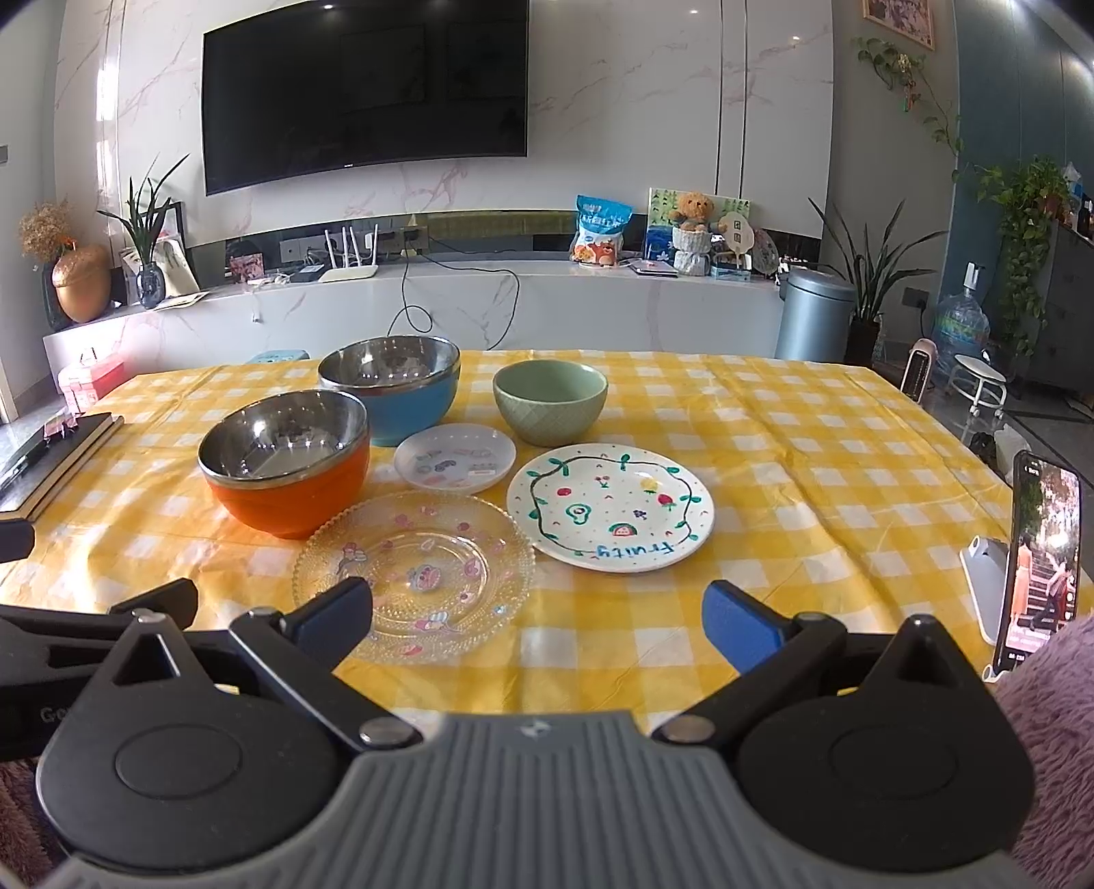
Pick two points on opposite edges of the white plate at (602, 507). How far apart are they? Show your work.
Actual size ≈ 14.6 cm
Opposite edges: (508, 490), (712, 526)
Apparent size = sqrt((712 - 508)^2 + (526 - 490)^2) = 207 px
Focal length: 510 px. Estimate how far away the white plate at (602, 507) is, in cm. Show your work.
Depth = focal length * actual size / apparent size = 510 * 14.6 / 207 = 36.0 cm
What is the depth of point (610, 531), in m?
0.341
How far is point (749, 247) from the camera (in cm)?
164.7
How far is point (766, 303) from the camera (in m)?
1.601
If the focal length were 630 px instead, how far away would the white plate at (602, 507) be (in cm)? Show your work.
Depth = focal length * actual size / apparent size = 630 * 14.6 / 207 = 44.4 cm
